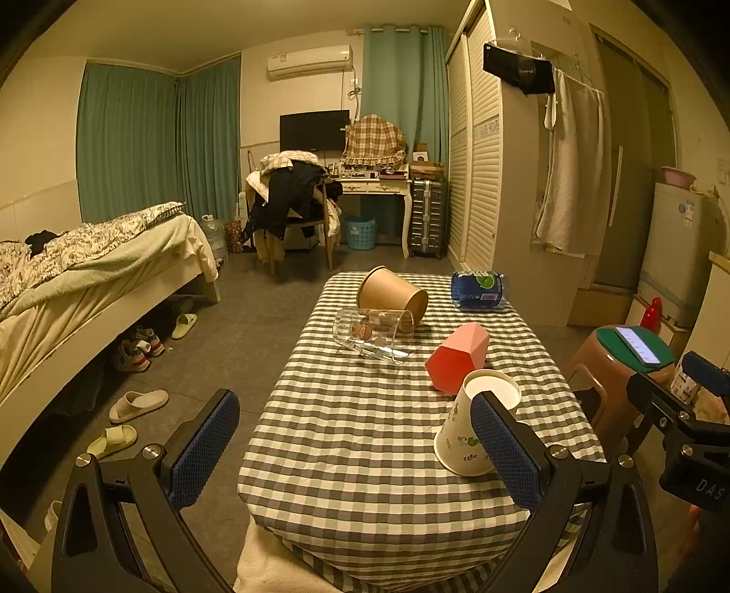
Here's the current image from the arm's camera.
Q1. How far away does the brown paper cup seen at <393, 294> sit from the point where this was shot?
A1. ~41.9 centimeters

Q2. So how far away from us is the blue tissue pack seen at <479, 289> in this picture?
A2. ~48.7 centimeters

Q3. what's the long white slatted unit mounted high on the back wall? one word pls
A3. aircon

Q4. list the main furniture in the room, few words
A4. bed, desk, chair, table, stool, wardrobe, fridge

Q5. Quick one: depth of the pink faceted cup seen at <459, 356>?
A5. ~29.3 centimeters

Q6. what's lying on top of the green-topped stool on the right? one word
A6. phone

Q7. The checked table seen at <365, 438> is how far from the brown paper cup seen at <393, 294>?
A7. ~22.5 centimeters

